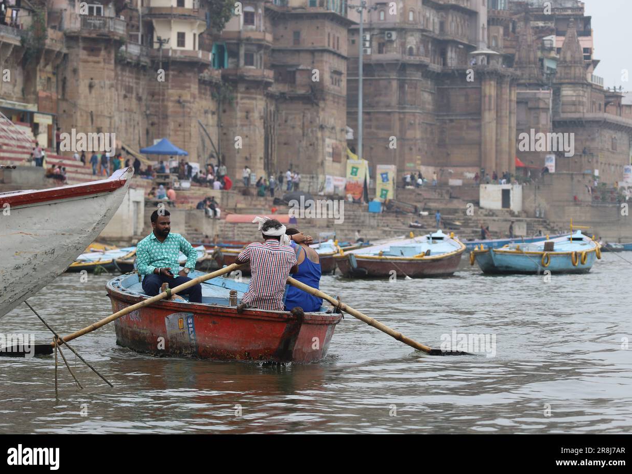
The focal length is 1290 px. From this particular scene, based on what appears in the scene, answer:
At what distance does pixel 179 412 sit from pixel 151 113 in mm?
49166

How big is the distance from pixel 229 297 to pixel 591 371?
5018 millimetres

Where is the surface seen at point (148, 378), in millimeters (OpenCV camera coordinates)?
(-2054, 1741, 15872)

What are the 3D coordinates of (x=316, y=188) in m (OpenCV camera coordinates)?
(0.03, -2.88, 76.56)

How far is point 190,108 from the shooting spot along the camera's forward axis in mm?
62237

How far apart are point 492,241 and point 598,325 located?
1190 inches

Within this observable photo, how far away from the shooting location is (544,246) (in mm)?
43687

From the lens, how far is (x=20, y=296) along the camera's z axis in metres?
14.7

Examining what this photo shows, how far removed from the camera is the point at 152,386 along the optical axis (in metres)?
15.3

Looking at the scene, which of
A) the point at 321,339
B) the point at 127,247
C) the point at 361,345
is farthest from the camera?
the point at 127,247

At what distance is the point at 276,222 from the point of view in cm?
1627

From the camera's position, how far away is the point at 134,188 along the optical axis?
4722 centimetres

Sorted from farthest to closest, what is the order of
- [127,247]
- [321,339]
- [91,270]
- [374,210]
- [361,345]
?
[374,210], [127,247], [91,270], [361,345], [321,339]

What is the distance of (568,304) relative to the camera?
98.2 feet

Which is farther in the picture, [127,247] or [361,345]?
[127,247]

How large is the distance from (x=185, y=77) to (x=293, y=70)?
16.6 metres

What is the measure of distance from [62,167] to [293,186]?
26864 millimetres

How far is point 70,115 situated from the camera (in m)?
53.4

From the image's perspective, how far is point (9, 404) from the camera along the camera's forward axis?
1401cm

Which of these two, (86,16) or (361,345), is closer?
(361,345)

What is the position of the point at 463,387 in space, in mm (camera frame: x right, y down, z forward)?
(1781, 1815, 15582)

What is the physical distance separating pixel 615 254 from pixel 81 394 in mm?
62126
